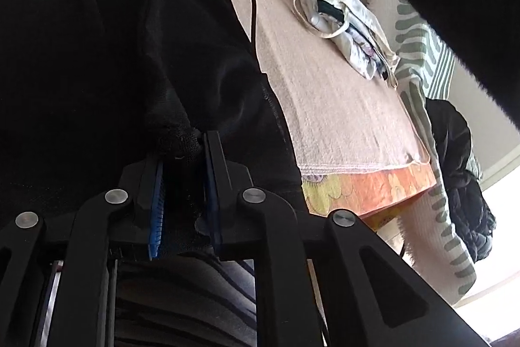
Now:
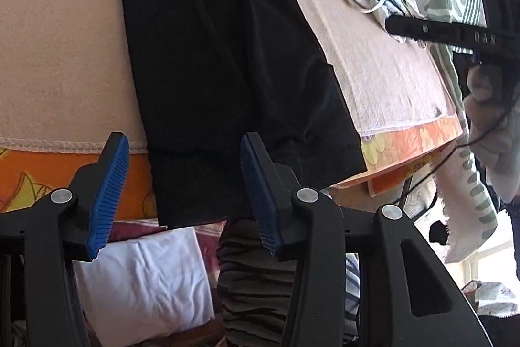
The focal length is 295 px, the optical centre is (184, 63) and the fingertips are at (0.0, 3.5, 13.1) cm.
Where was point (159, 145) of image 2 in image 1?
out of view
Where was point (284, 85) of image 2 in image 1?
[184, 83]
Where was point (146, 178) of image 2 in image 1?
out of view
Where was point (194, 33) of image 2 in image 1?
out of view
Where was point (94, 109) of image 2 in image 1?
out of view
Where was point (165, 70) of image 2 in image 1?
[6, 29]
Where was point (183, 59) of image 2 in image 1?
[38, 22]
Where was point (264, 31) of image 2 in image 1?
[172, 17]
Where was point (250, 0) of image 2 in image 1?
out of view
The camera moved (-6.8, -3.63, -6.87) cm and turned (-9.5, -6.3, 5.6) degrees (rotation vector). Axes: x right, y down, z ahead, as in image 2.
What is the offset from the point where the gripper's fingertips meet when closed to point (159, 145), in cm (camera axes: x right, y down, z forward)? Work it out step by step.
In image 1: out of view, so can't triangulate
Depth by eye ~ 17.0 cm
Right of the camera ~ -1.5 cm
Down from the camera ~ 4.9 cm
Offset = (right, down, depth) - fingertips = (-1.5, 4.9, 17.0) - (0.0, 3.5, 13.1) = (-1.5, 1.4, 3.9) cm
Would closing now pinch that exact spot? no
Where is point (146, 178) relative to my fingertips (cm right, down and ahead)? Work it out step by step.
In image 1: out of view, so can't triangulate
Depth by eye ~ 16.6 cm
Right of the camera ~ -2.3 cm
Down from the camera ~ 6.8 cm
Offset = (right, down, depth) - fingertips = (-2.3, 6.8, 16.6) - (0.0, 3.5, 13.1) = (-2.3, 3.3, 3.5) cm
Would closing now pinch that exact spot? no
